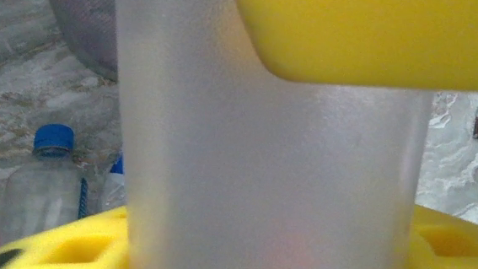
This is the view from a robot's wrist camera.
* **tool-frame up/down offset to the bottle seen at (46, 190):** 10.9 cm down
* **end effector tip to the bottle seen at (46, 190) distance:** 23.5 cm
